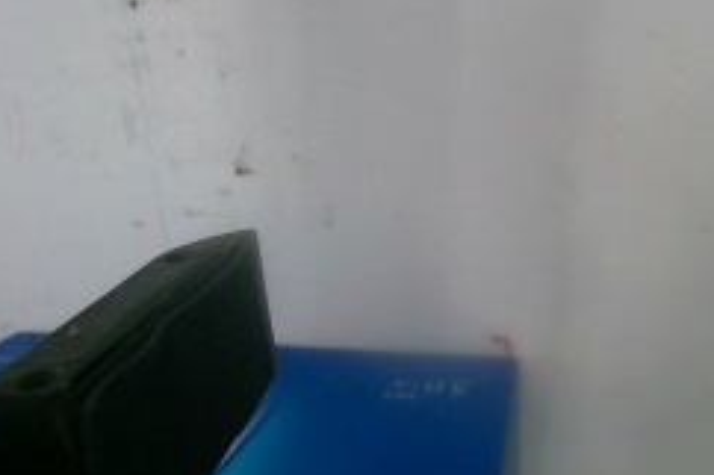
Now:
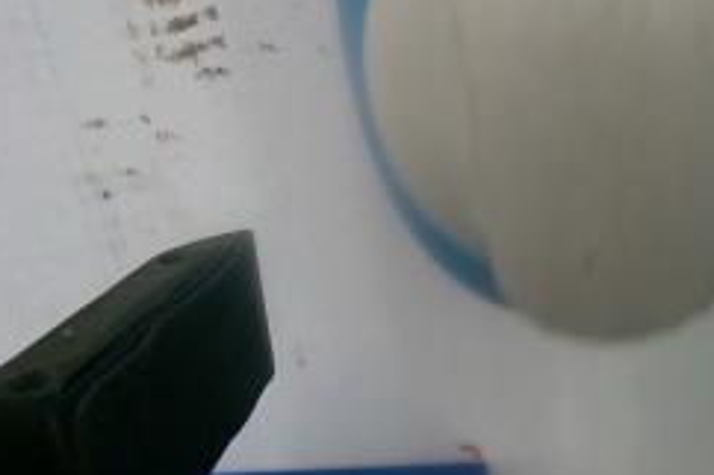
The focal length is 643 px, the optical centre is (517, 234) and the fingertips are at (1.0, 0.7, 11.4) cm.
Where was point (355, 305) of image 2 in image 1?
[396, 162]
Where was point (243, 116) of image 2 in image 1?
out of view
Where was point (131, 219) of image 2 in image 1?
[158, 35]
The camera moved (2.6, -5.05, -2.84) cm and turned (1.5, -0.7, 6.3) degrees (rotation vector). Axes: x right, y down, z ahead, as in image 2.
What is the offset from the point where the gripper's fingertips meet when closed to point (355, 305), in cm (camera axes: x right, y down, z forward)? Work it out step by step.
In image 1: (396, 162)
Lens distortion: small
Corrected for the turn = (396, 162) rotated by (-1.5, 0.7, -6.3) degrees = (398, 192)
Shift in y = 192 − 305 = -113 px
Pixels from centre = 192 − 234 = -42 px
Depth = (focal length × move down − pixels from centre × move ahead) / shift = (643 × (-5.05) − (-42) × (-2.84)) / (-113) = (-3247.15 − 119.28) / (-113) = -3366.43 / (-113) = 29.8 cm
Right of the camera = (x − centre x) × depth / focal length = (355 − 517) × 29.8 / 643 = -7.5 cm
Down from the camera = (y − centre y) × depth / focal length = (305 − 234) × 29.8 / 643 = 3.3 cm
Offset = (right, down, depth) − fingertips = (-7.5, 3.3, 29.8) − (1.0, 0.7, 11.4) = (-8.5, 2.6, 18.4) cm
Between the fingers? no
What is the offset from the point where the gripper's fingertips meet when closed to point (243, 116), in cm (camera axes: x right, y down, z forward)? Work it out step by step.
In image 1: out of view, so can't triangulate
Depth ≈ 27.2 cm
Right of the camera = (x − centre x) × depth / focal length = (243 − 517) × 27.2 / 643 = -11.6 cm
Down from the camera = (y − centre y) × depth / focal length = (116 − 234) × 27.2 / 643 = -5.0 cm
Offset = (right, down, depth) − fingertips = (-11.6, -5.0, 27.2) − (1.0, 0.7, 11.4) = (-12.6, -5.7, 15.8) cm
Between the fingers? no
